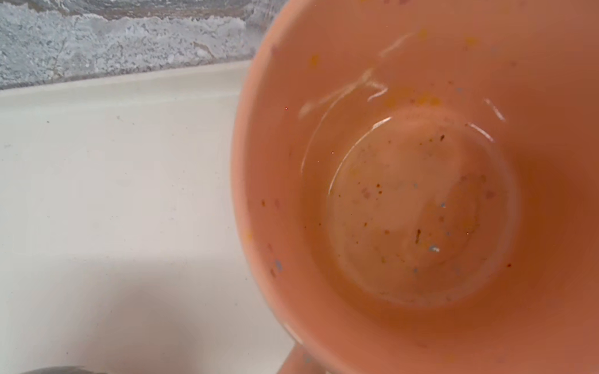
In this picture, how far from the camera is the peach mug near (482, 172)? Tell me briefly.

15.1 centimetres, roughly.

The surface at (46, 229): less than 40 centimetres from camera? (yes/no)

yes

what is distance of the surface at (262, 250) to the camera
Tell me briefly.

7.9 centimetres or so.

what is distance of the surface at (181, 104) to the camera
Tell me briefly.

The depth is 19.3 centimetres.

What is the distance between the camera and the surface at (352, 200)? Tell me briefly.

I'd estimate 16.1 centimetres.

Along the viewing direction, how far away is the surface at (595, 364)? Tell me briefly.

Close to 6.4 centimetres.

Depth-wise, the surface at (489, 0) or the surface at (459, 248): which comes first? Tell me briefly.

Closer: the surface at (489, 0)

